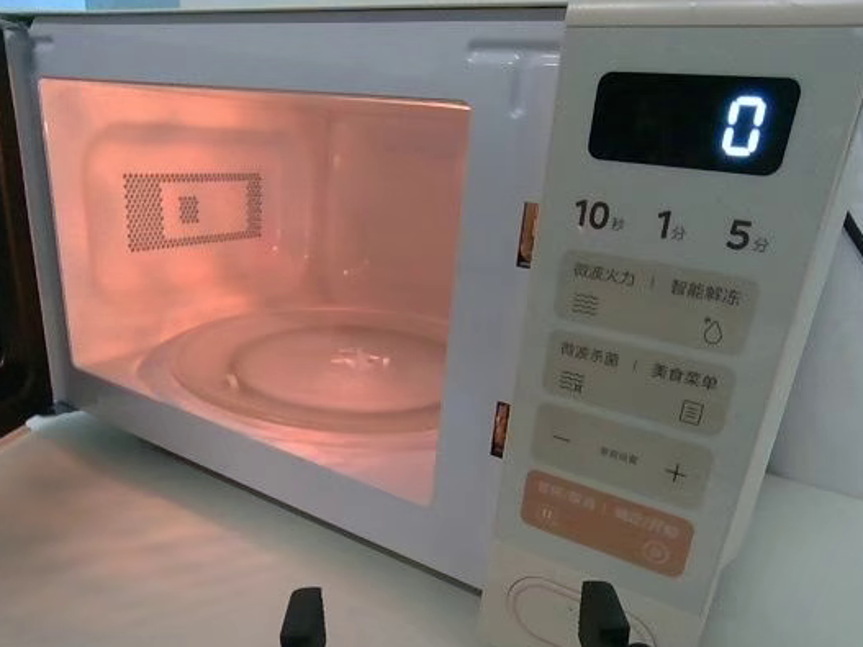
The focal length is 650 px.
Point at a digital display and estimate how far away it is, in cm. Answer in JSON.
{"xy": [693, 122], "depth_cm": 18.0}
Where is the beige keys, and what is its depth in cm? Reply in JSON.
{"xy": [657, 292], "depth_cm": 19.8}
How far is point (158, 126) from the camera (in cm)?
46.6
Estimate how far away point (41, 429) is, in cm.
45.2
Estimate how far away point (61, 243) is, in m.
0.414
